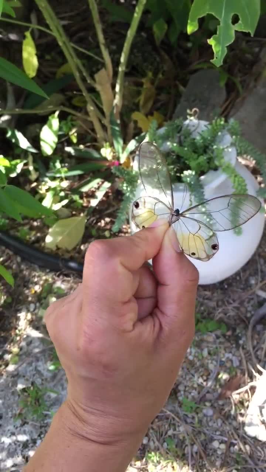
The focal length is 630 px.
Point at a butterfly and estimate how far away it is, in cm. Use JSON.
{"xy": [193, 217], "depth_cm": 33.7}
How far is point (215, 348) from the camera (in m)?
0.474
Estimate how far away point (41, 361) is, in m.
0.491
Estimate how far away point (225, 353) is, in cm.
47.3
